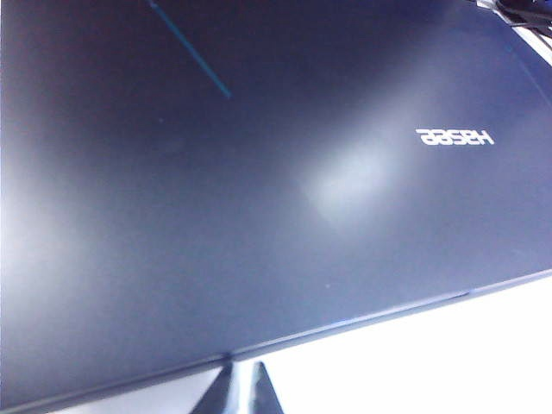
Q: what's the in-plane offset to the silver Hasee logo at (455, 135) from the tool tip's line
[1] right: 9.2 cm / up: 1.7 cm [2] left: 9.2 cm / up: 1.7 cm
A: 1
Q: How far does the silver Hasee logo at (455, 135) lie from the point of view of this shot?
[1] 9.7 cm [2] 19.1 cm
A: 2
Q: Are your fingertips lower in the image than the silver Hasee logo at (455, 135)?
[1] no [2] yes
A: 2
